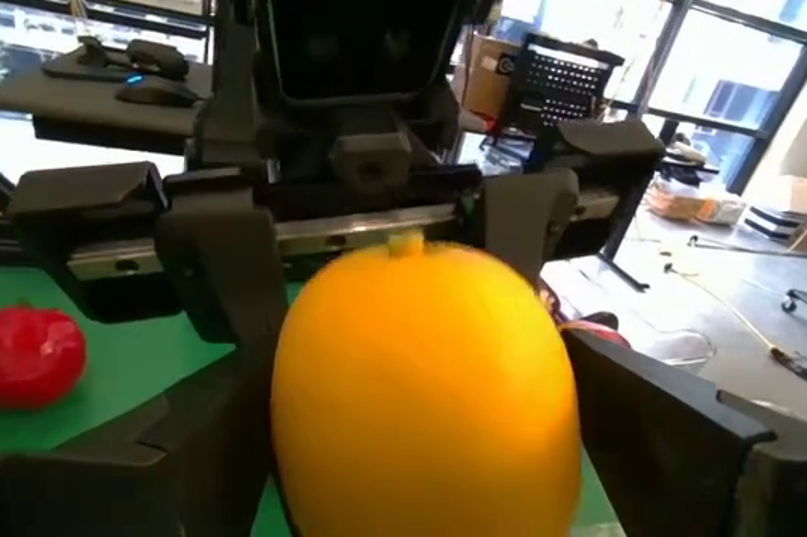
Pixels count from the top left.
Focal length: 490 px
Operator: Lateral offset direction of the bright red fruit at (20, 346) relative to the TCP: left or right?
Robot: left
